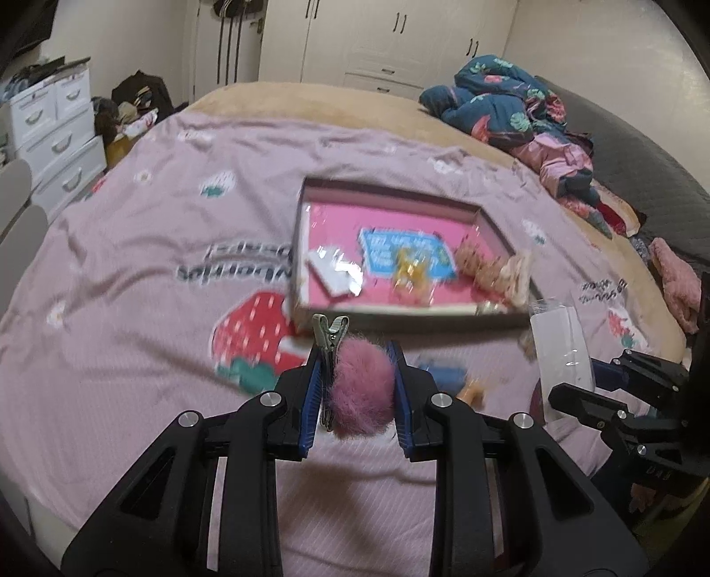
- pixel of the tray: <310, 231>
